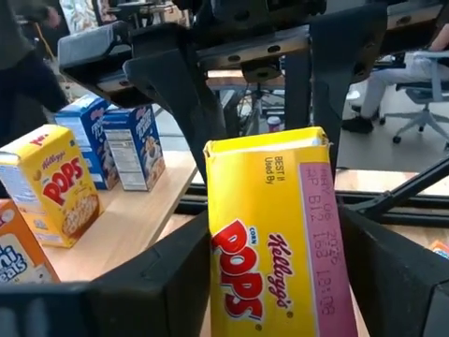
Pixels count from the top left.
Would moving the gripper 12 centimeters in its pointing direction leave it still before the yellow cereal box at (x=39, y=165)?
Yes.

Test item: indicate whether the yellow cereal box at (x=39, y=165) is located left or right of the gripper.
Left.

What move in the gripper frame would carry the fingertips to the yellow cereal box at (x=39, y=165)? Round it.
Left: 23 centimeters / down: 4 centimeters / forward: 20 centimeters.

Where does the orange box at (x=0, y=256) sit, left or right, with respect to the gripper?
Left.

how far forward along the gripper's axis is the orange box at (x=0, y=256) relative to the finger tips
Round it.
10 centimeters.

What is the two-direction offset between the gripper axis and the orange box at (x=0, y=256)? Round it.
Left: 21 centimeters / down: 9 centimeters.

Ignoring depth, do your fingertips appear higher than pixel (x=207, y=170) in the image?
No.

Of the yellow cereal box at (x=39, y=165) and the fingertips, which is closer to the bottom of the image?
The fingertips.

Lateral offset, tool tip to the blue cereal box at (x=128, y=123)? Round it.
Left: 17 centimeters.

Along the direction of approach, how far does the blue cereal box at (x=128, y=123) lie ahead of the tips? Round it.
28 centimeters.

